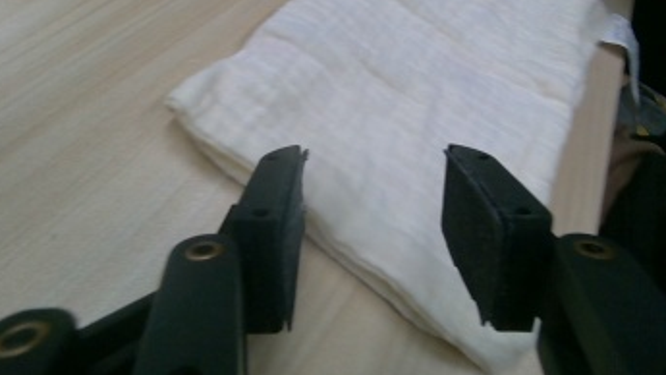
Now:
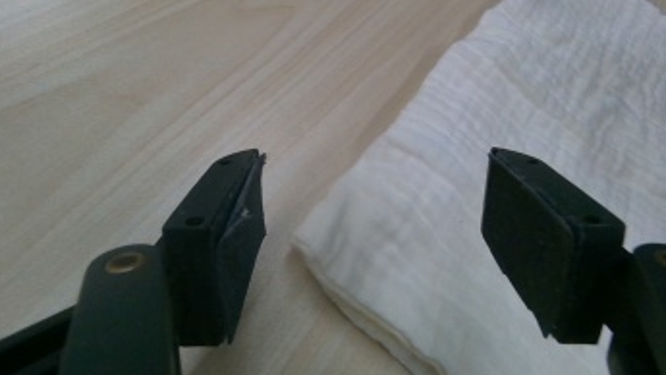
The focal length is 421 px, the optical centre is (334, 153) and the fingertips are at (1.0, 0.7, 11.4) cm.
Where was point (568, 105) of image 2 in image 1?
[442, 13]
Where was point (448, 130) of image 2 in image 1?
[319, 20]
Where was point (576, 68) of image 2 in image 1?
out of view
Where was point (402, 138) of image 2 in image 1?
[277, 27]
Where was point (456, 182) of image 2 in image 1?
[324, 61]
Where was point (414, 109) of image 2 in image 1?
[291, 6]
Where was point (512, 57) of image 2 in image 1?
out of view
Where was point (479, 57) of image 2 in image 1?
out of view
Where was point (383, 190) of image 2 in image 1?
[256, 66]
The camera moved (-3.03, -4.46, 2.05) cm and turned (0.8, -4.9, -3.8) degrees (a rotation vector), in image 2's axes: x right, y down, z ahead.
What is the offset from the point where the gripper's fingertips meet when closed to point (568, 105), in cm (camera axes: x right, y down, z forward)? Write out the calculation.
In image 1: (442, 13)
Lens distortion: small
Without the rotation = (442, 13) rotated by (-0.8, 4.9, 3.8) degrees = (490, 25)
Disparity in y = 25 − 105 = -80 px
Pixels from centre = 25 − 153 = -128 px
Depth = (focal length × move down − pixels from centre × move ahead) / disparity = (421 × (-4.46) − (-128) × 2.05) / (-80) = (-1877.66 − (-262.4)) / (-80) = -1615.26 / (-80) = 20.2 cm
Right of the camera = (x − centre x) × depth / focal length = (568 − 334) × 20.2 / 421 = 11.2 cm
Down from the camera = (y − centre y) × depth / focal length = (105 − 153) × 20.2 / 421 = -2.3 cm
From the fingertips = (right, down, depth) − fingertips = (11.2, -2.3, 20.2) − (1.0, 0.7, 11.4) = (10.2, -3.0, 8.8) cm
Would closing now pinch that exact spot? no
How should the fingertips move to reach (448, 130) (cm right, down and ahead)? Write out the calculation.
In image 1: (319, 20)
Lens distortion: small
Without the rotation = (319, 20) rotated by (-0.8, 4.9, 3.8) degrees = (364, 27)
Disparity in y = 27 − 130 = -103 px
Pixels from centre = 27 − 153 = -126 px
Depth = (focal length × move down − pixels from centre × move ahead) / disparity = (421 × (-4.46) − (-126) × 2.05) / (-103) = (-1877.66 − (-258.3)) / (-103) = -1619.36 / (-103) = 15.7 cm
Right of the camera = (x − centre x) × depth / focal length = (448 − 334) × 15.7 / 421 = 4.3 cm
Down from the camera = (y − centre y) × depth / focal length = (130 − 153) × 15.7 / 421 = -0.9 cm
From the fingertips = (right, down, depth) − fingertips = (4.3, -0.9, 15.7) − (1.0, 0.7, 11.4) = (3.3, -1.6, 4.3) cm
Would closing now pinch that exact spot? no
